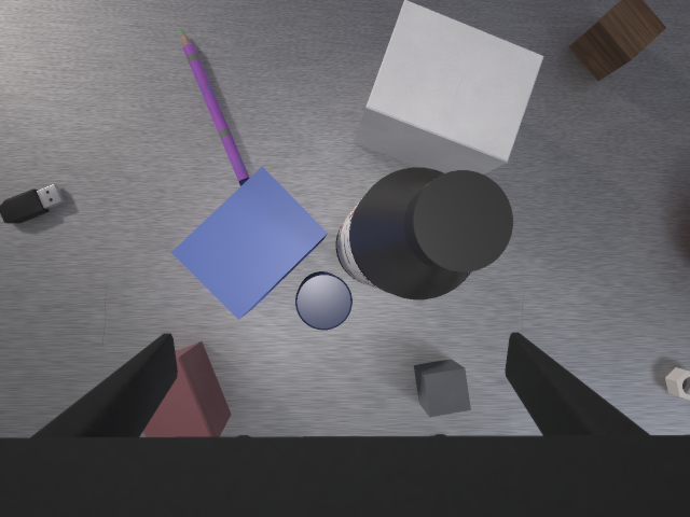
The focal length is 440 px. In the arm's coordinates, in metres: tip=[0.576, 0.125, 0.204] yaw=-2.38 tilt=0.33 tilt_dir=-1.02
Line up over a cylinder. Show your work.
Cylinder: at (323, 301)
Where the gripper would land: (327, 314)
Offset right in the picture: about -0.002 m
Offset up in the picture: about 0.006 m
Picture right, in the arm's axes = (cos(yaw), sin(yaw)) = (cos(-2.38), sin(-2.38)) = (-0.724, -0.690)
Picture up, in the arm's axes = (-sin(yaw), cos(yaw)) = (0.690, -0.724)
Move = offset right * picture right + offset up * picture up = -0.002 * (-0.724, -0.690) + 0.006 * (0.690, -0.724) = (0.006, -0.003) m
New position = tip + move = (0.576, 0.125) + (0.006, -0.003) = (0.582, 0.122) m
Length of the move = sqrt(0.006^2 + (-0.003)^2) = 0.007 m
Lined up already (within 0.02 m)? 0.007 < 0.02, so yes
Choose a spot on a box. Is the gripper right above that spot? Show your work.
Box: at (447, 95)
Where the gripper would land: (327, 314)
Offset right in the picture: about 0.064 m
Offset up in the picture: about 0.118 m
Picture right, in the arm's axes = (cos(yaw), sin(yaw)) = (cos(-2.38), sin(-2.38)) = (-0.724, -0.690)
Picture up, in the arm's axes = (-sin(yaw), cos(yaw)) = (0.690, -0.724)
Move = offset right * picture right + offset up * picture up = 0.064 * (-0.724, -0.690) + 0.118 * (0.690, -0.724) = (0.035, -0.130) m
New position = tip + move = (0.576, 0.125) + (0.035, -0.130) = (0.611, -0.005) m
Length of the move = sqrt(0.035^2 + (-0.130)^2) = 0.135 m
Lined up (within 0.02 m)? 0.135 >= 0.02, so no
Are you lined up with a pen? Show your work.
Pen: at (215, 110)
Where the gripper would land: (327, 314)
Offset right in the picture: about -0.072 m
Offset up in the picture: about 0.128 m
Picture right, in the arm's axes = (cos(yaw), sin(yaw)) = (cos(-2.38), sin(-2.38)) = (-0.724, -0.690)
Picture up, in the arm's axes = (-sin(yaw), cos(yaw)) = (0.690, -0.724)
Move = offset right * picture right + offset up * picture up = -0.072 * (-0.724, -0.690) + 0.128 * (0.690, -0.724) = (0.140, -0.043) m
New position = tip + move = (0.576, 0.125) + (0.140, -0.043) = (0.716, 0.082) m
Length of the move = sqrt(0.140^2 + (-0.043)^2) = 0.146 m
Lined up (within 0.02 m)? 0.146 >= 0.02, so no
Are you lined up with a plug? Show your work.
Plug: at (30, 204)
Where the gripper would land: (327, 314)
Offset right in the picture: about -0.185 m
Offset up in the picture: about 0.066 m
Picture right, in the arm's axes = (cos(yaw), sin(yaw)) = (cos(-2.38), sin(-2.38)) = (-0.724, -0.690)
Picture up, in the arm's axes = (-sin(yaw), cos(yaw)) = (0.690, -0.724)
Move = offset right * picture right + offset up * picture up = -0.185 * (-0.724, -0.690) + 0.066 * (0.690, -0.724) = (0.179, 0.080) m
New position = tip + move = (0.576, 0.125) + (0.179, 0.080) = (0.755, 0.205) m
Length of the move = sqrt(0.179^2 + 0.080^2) = 0.196 m
Lined up (within 0.02 m)? 0.196 >= 0.02, so no
